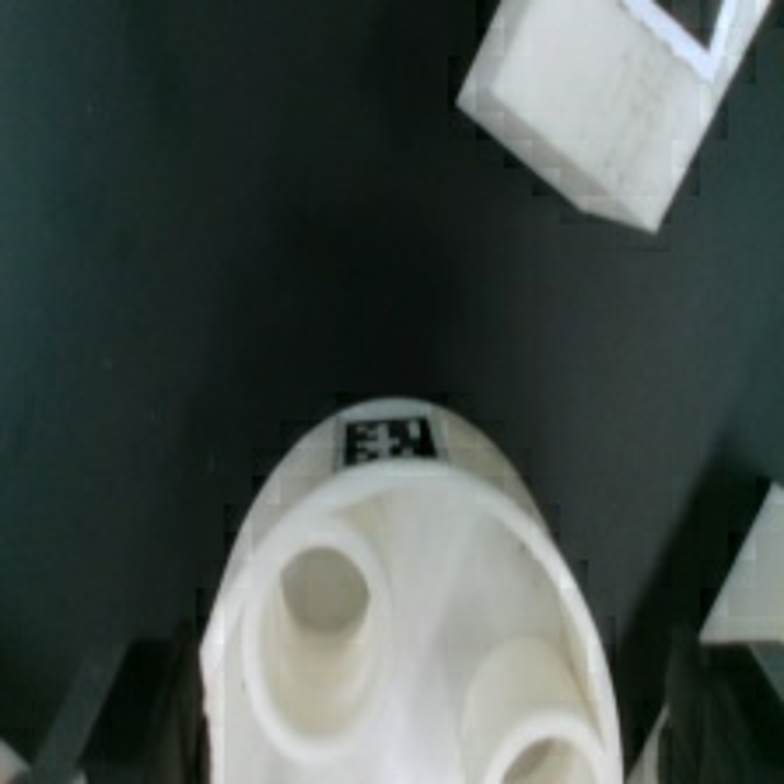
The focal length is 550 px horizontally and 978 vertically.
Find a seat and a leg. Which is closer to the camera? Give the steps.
Seat: at (404, 603), depth: about 14.0 cm
Leg: at (596, 106), depth: about 10.1 cm
Comparison: 10.1 < 14.0
Closer: leg
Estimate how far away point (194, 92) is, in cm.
12.8
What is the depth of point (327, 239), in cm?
13.5
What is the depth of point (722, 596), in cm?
15.4
